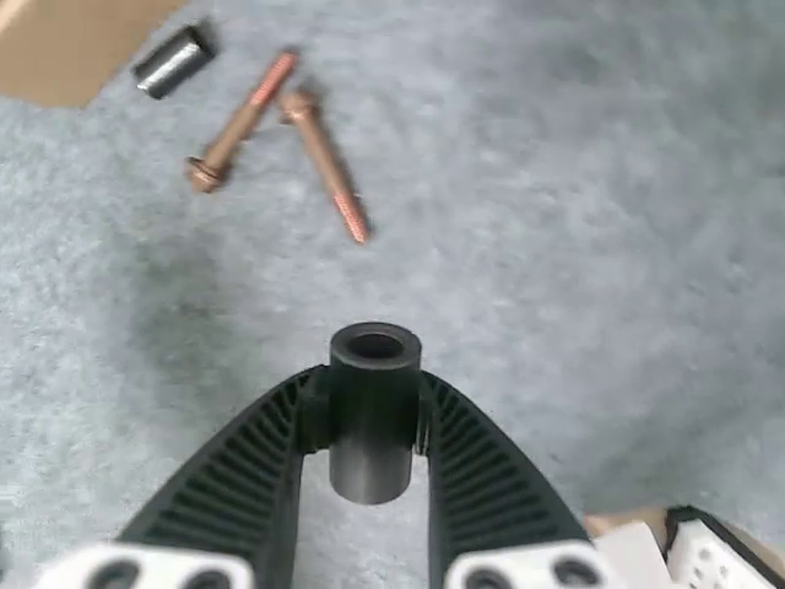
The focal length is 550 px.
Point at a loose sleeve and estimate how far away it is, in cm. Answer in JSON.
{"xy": [173, 63], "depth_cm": 25.3}
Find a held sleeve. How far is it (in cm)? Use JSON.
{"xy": [371, 423], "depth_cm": 11.1}
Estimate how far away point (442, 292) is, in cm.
26.1
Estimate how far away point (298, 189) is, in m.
0.266
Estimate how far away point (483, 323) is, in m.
0.260
